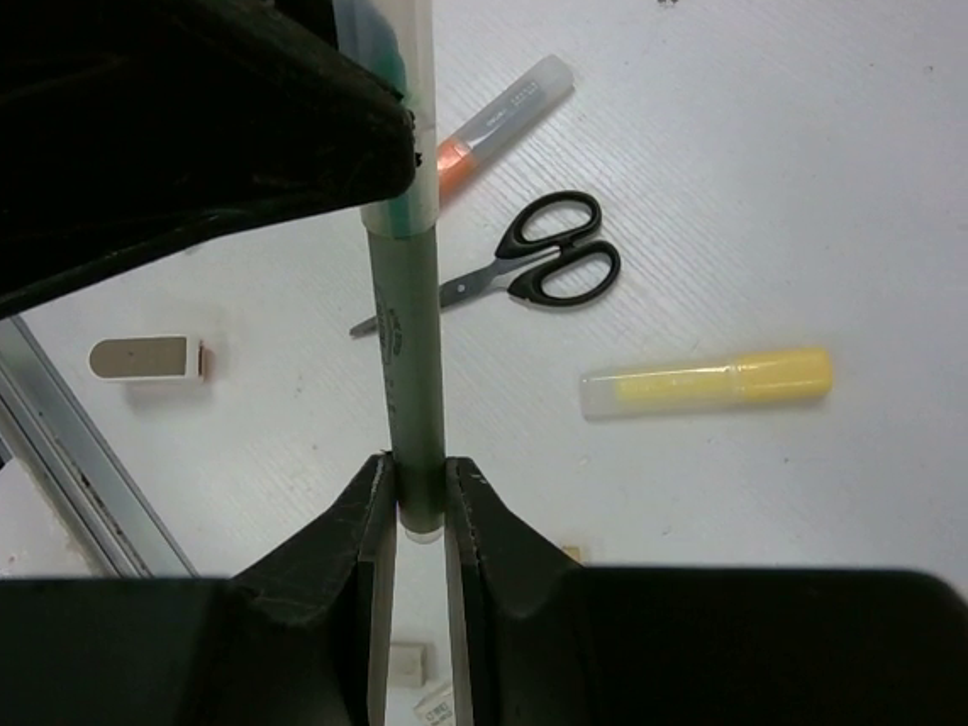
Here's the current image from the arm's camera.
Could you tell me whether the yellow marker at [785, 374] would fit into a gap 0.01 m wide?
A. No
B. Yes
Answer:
A.
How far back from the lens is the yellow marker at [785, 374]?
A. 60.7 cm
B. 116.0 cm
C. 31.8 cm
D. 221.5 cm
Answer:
C.
